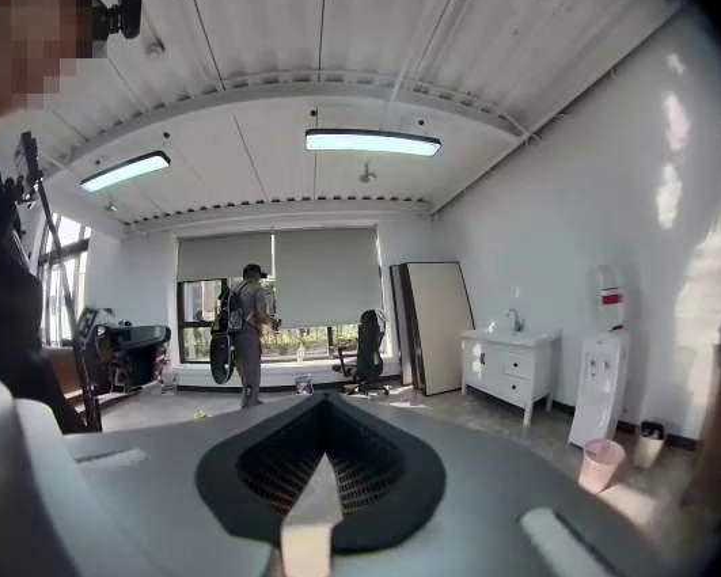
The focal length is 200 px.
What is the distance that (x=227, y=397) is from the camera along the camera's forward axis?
238.4 cm

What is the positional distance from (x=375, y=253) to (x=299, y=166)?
6.029ft

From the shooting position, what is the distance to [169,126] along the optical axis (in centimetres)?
100.5

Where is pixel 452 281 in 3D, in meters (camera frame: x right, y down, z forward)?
(1.396, -0.104, 3.038)

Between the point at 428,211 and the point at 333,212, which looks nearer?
the point at 333,212

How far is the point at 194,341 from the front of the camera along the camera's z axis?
108.11 inches

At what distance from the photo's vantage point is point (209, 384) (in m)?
2.471

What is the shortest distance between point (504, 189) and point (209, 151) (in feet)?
10.983

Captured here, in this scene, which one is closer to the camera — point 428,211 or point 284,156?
point 284,156

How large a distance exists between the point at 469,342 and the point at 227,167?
3.554 m

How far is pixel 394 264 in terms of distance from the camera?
3.344 meters

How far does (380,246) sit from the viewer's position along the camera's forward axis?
3.384 m

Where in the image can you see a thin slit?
[323,464]

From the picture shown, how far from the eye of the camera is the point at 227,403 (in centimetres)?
218.9

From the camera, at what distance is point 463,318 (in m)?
2.883

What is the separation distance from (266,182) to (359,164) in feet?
4.026

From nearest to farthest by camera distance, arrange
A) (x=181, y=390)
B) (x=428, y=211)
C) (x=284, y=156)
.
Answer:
(x=284, y=156), (x=181, y=390), (x=428, y=211)

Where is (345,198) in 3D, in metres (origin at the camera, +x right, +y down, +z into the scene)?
(-0.218, -1.450, 3.176)
